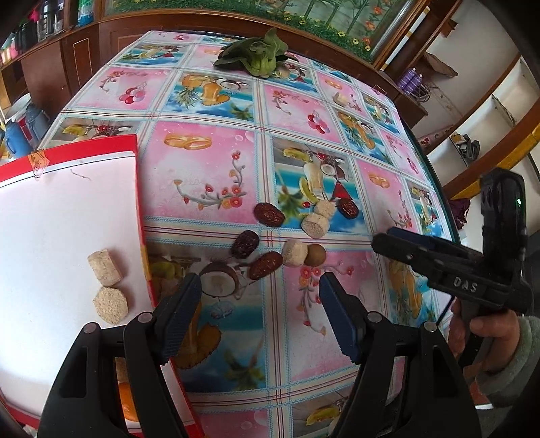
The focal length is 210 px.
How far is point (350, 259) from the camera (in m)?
0.213
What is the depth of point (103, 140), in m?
0.145
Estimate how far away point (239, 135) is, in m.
0.236
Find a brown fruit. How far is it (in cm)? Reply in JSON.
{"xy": [316, 257], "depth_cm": 17.9}
